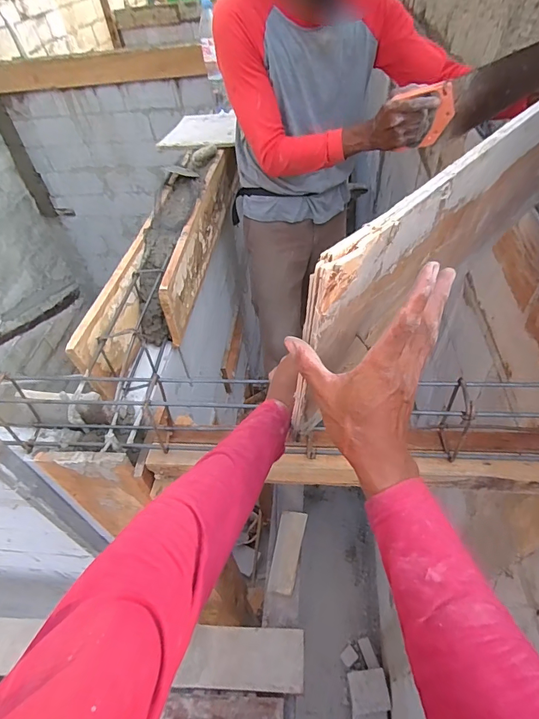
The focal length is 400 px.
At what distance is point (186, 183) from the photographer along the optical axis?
117.7 cm

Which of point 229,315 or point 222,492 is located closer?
point 222,492

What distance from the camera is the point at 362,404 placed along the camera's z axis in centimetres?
32.9

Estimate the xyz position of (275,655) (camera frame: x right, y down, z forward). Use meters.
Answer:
(0.017, 0.873, 1.138)

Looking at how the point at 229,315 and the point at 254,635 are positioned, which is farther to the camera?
the point at 229,315

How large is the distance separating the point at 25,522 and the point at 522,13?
217.8 cm

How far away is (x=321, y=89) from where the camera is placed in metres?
1.028

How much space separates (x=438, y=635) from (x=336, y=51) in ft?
3.908

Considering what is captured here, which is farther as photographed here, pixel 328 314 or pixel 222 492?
pixel 222 492

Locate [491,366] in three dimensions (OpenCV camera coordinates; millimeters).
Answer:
(613, 21, 1097)

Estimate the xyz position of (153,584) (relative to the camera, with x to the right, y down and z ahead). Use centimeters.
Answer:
(-9.1, 17.6, 30.3)

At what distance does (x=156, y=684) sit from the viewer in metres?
0.269

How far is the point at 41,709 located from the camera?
0.687 ft

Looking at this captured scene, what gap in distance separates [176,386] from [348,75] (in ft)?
2.928

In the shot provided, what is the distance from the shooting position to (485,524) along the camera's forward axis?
1.080 metres

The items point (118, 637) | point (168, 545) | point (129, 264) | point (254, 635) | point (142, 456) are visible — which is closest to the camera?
point (118, 637)

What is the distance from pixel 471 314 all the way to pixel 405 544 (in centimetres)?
109.3

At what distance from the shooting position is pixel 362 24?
37.36 inches

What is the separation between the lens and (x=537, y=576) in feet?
2.767

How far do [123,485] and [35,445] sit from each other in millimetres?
182

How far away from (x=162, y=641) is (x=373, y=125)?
0.997 m

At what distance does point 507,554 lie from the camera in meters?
0.962

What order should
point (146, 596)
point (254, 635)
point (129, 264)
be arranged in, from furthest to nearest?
point (254, 635) → point (129, 264) → point (146, 596)
